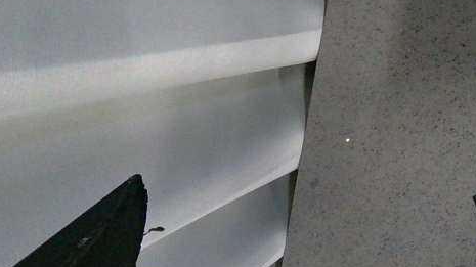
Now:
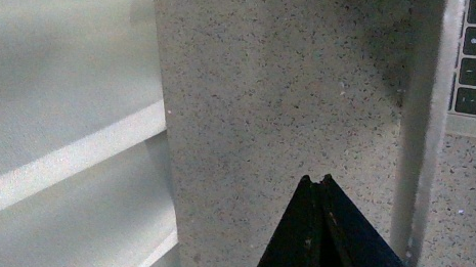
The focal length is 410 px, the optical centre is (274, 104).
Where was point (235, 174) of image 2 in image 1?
[379, 105]
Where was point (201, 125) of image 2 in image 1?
[356, 56]
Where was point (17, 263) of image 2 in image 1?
[192, 133]
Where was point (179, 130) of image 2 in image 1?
[331, 59]
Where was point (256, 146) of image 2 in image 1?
[409, 80]
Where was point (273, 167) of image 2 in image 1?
[422, 101]
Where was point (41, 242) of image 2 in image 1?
[208, 123]
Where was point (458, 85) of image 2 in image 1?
out of view
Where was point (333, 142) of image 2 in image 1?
out of view
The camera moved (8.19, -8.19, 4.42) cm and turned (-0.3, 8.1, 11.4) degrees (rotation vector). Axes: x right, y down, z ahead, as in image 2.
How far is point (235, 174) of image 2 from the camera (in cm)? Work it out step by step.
Same point in image 1: (379, 105)
Lens distortion: small
Corrected for the turn = (379, 105) rotated by (0.3, -8.1, -11.4) degrees = (317, 88)
Disparity in y = 88 - 174 = -86 px
Pixels from centre = 88 - 104 = -16 px
Depth = (focal length * move down - pixels from centre * move ahead) / disparity = (410 * (-8.19) - (-16) * 4.42) / (-86) = (-3357.9 - (-70.72)) / (-86) = -3287.18 / (-86) = 38.2 cm
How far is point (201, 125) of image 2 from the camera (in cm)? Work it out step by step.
Same point in image 1: (356, 56)
Lens distortion: small
Corrected for the turn = (356, 56) rotated by (0.3, -8.1, -11.4) degrees = (286, 45)
Disparity in x = 286 - 201 = 85 px
Pixels from centre = 286 - 274 = 12 px
Depth = (focal length * move right - pixels from centre * move ahead) / disparity = (410 * 8.19 - 12 * 4.42) / 85 = (3357.9 - 53.04) / 85 = 3304.86 / 85 = 38.9 cm
